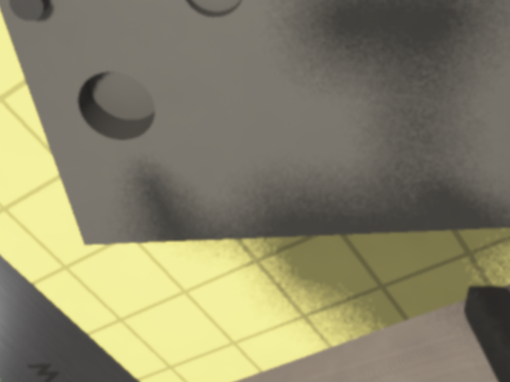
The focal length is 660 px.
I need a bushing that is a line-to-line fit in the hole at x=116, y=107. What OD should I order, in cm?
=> 2.7 centimeters
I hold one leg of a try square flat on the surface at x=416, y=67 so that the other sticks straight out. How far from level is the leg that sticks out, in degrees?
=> 90 deg
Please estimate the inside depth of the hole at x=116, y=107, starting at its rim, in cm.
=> 1.4 centimeters
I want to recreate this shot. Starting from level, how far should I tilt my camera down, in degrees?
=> 53 deg
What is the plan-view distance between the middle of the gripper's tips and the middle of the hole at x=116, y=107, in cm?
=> 5.3 centimeters
